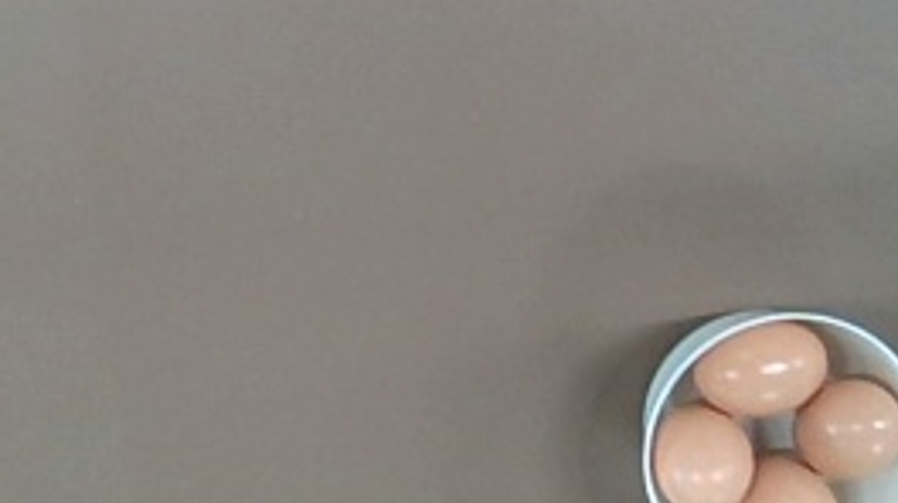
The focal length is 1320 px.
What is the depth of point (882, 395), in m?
0.529
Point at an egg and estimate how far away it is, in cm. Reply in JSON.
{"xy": [702, 446], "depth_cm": 53.2}
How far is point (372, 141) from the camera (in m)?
0.559
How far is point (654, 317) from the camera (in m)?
0.571
